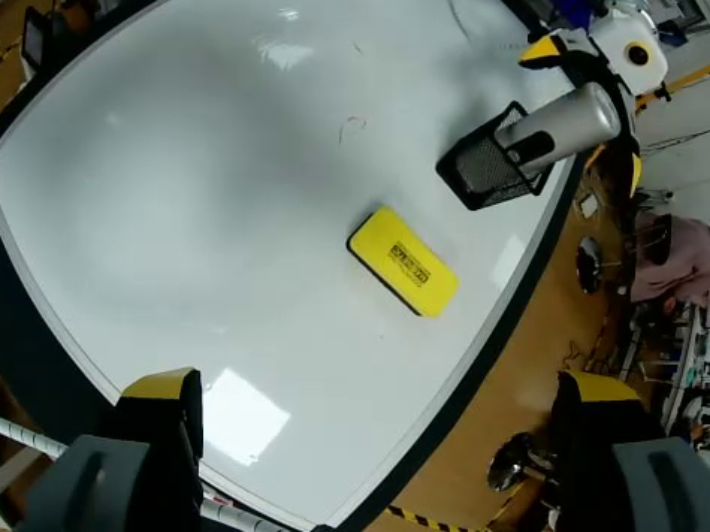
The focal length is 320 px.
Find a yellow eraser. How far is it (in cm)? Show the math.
Location: (387, 247)
Endpoints: (386, 283), (424, 245)
Size in the image = sqrt((424 - 386)^2 + (283 - 245)^2) = 54 px
Actual size ≈ 5.1 cm
Distance = focal length * actual size / size in the image = 320 * 5.1 / 54 = 30.2 cm
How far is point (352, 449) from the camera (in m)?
0.261
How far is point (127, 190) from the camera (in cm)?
21.5
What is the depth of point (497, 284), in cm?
35.7
